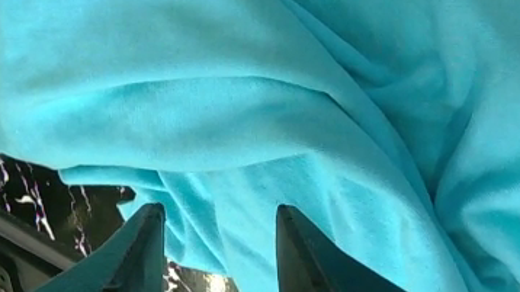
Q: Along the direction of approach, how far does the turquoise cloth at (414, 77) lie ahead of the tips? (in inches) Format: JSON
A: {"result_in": 2.2}
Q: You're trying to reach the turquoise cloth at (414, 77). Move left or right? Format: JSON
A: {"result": "right"}
